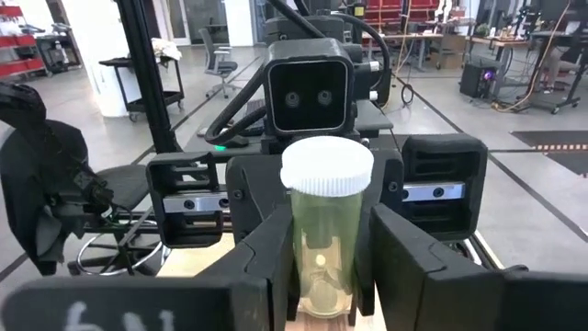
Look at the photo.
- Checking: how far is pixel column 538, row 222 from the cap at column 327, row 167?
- 9.1 feet.
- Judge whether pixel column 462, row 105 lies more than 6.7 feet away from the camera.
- Yes.
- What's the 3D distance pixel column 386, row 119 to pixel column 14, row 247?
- 8.1 feet.
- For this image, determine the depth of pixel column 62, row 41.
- 17.1 feet.
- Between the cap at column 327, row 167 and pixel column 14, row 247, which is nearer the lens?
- The cap at column 327, row 167.
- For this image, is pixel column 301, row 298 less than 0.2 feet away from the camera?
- No.
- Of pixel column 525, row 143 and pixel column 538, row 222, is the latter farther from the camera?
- No.
